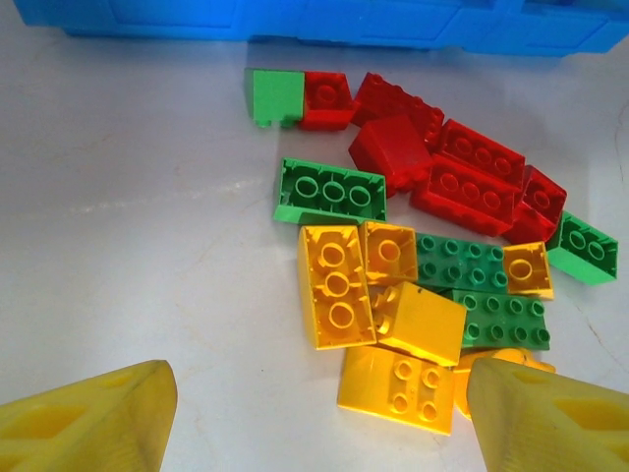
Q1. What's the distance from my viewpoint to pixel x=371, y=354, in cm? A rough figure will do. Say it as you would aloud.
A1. twenty centimetres

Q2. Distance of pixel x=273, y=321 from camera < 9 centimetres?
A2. no

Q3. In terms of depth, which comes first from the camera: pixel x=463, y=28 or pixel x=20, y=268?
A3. pixel x=20, y=268

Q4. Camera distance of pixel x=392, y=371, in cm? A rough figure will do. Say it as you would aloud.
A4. nineteen centimetres

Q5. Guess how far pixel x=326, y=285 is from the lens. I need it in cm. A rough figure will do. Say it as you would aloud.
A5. twenty centimetres

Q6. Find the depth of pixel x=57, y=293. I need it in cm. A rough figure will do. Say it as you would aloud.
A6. eighteen centimetres

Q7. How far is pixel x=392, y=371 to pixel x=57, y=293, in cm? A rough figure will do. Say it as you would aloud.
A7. seventeen centimetres

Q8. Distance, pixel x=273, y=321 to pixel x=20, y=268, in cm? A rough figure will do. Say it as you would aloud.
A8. twelve centimetres

